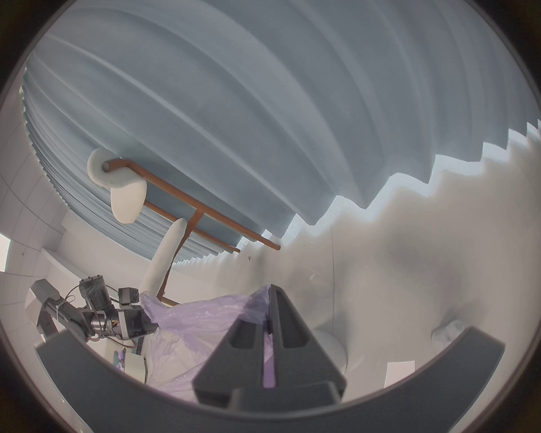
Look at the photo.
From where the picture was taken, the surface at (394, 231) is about 14.0 in away.
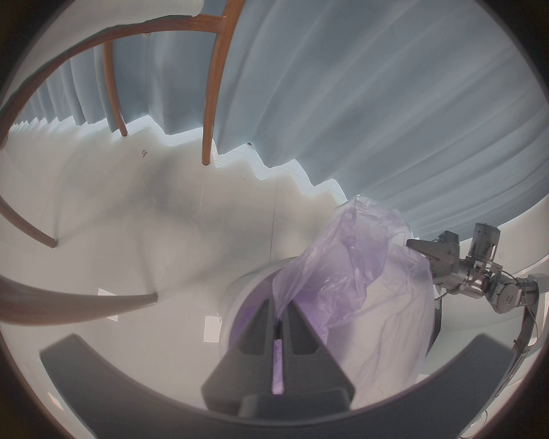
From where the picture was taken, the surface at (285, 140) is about 16.7 in away.
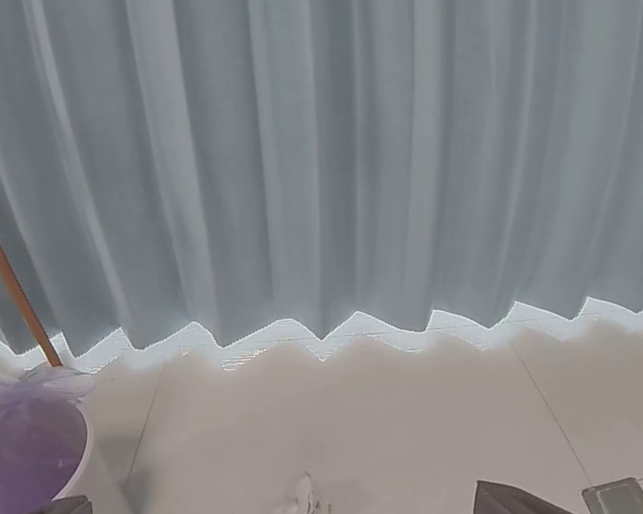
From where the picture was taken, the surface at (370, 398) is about 31.2 in away.
